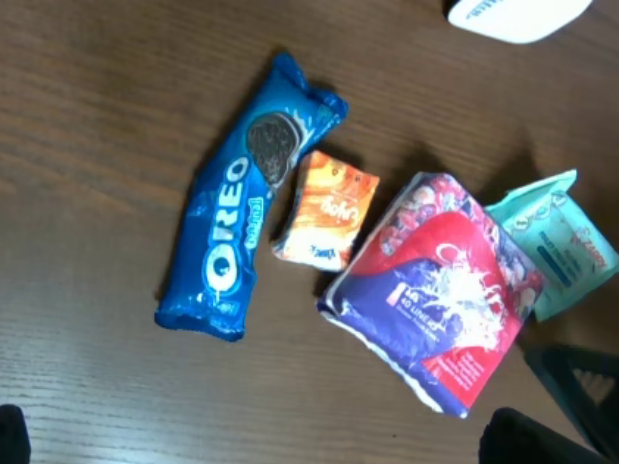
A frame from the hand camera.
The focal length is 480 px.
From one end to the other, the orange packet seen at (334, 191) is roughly 2.8 inches.
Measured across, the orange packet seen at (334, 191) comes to 2.0 inches.
